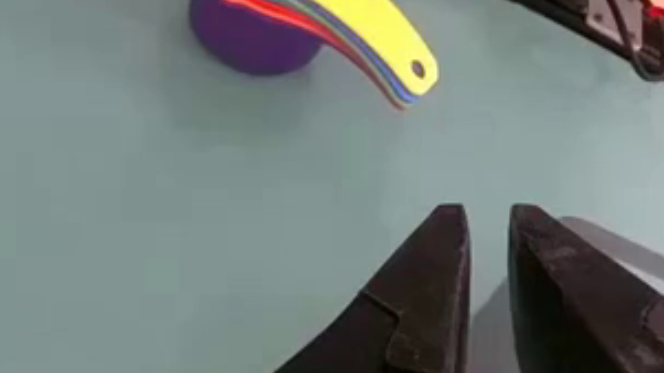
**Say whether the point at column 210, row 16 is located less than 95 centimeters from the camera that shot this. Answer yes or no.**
yes

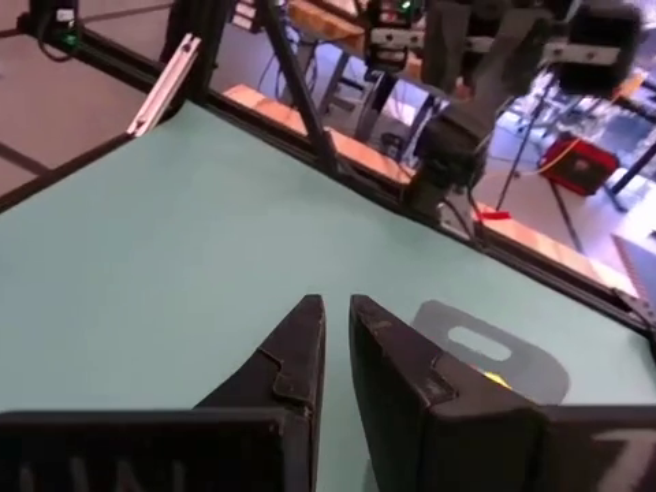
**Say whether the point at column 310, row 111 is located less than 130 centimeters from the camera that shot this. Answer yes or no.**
yes

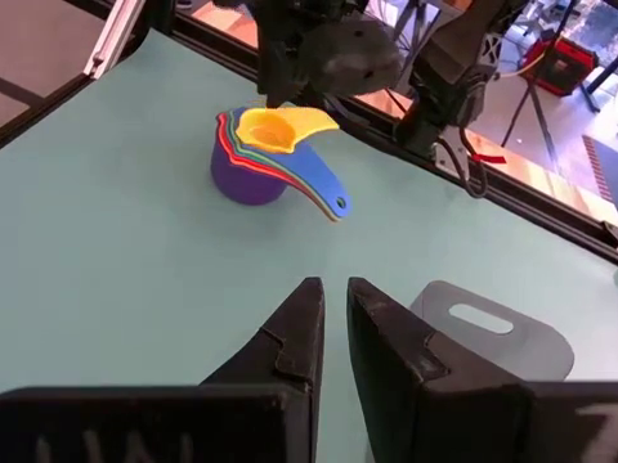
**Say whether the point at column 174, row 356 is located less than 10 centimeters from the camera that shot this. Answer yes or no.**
no

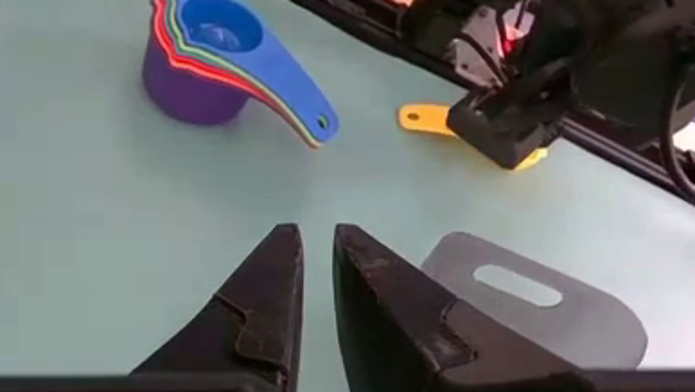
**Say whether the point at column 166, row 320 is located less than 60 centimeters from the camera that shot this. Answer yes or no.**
yes

